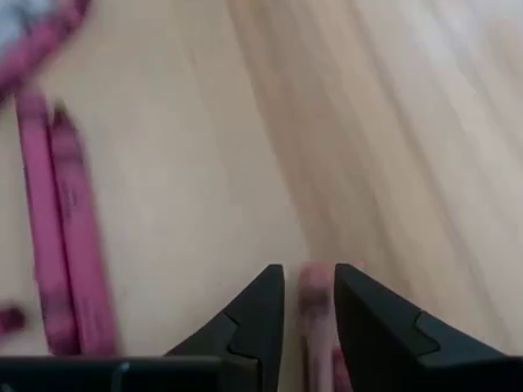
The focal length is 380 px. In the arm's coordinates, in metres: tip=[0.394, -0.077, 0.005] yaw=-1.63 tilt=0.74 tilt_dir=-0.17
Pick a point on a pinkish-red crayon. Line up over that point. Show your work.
Pinkish-red crayon: pixel (314, 292)
Going straight down, the gripper lands at: (308, 283)
Error right in the picture ≈ 0.001 m
Error up in the picture ≈ -0.003 m
Picture right, in the arm's axes = (cos(yaw), sin(yaw)) = (cos(-1.63), sin(-1.63)) = (-0.059, -0.998)
Picture up, in the arm's axes = (-sin(yaw), cos(yaw)) = (0.998, -0.059)
Move = error right × picture right + error up × picture up = 0.001 × (-0.059, -0.998) + (-0.003) × (0.998, -0.059) = (-0.003, -0.001) m
New position = tip + move = (0.394, -0.077) + (-0.003, -0.001) = (0.391, -0.078) m
Distance to move = √((-0.003)² + (-0.001)²) = 0.003 m
Lined up before the move (within 0.02 m)? 0.003 < 0.02, so yes
